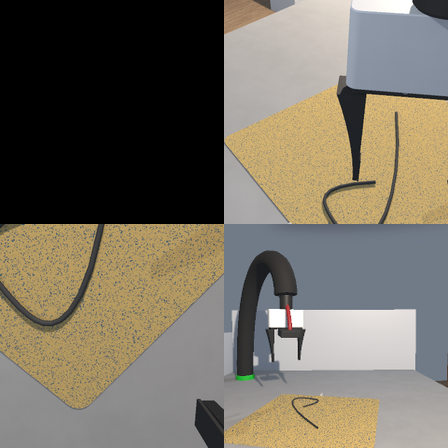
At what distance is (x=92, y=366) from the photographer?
9.37 inches

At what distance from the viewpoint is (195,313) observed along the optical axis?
9.04 inches

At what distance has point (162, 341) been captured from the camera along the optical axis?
235 millimetres

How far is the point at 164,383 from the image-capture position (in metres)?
0.246

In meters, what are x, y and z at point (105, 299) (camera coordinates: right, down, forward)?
(-0.005, -0.032, 0.222)

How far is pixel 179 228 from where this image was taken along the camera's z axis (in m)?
0.209

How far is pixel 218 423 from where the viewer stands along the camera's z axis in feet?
0.262

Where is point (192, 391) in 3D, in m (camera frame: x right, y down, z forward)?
(0.079, 0.054, 0.250)

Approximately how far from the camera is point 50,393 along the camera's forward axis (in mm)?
245

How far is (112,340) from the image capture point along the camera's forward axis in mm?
232

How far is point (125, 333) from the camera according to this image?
231 mm

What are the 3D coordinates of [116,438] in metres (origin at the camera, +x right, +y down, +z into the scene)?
(0.004, 0.105, 0.261)
